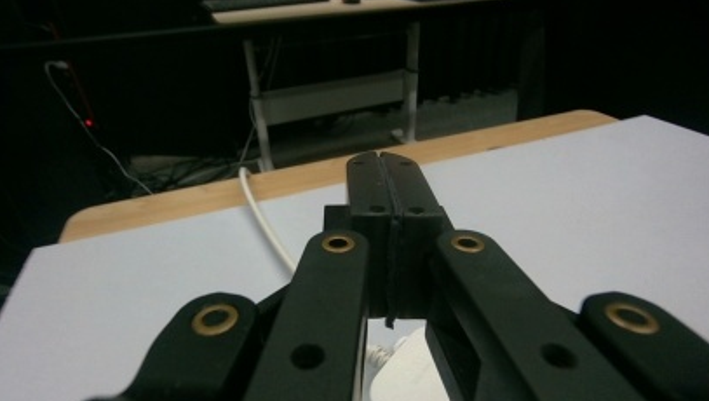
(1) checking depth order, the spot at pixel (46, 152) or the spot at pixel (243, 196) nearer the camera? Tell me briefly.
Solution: The spot at pixel (243, 196).
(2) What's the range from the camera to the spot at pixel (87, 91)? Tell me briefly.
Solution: Approximately 5.7 ft.
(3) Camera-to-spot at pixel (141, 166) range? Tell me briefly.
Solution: 6.6 ft, roughly.
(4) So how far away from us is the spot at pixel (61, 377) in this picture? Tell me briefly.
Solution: Approximately 0.8 ft.
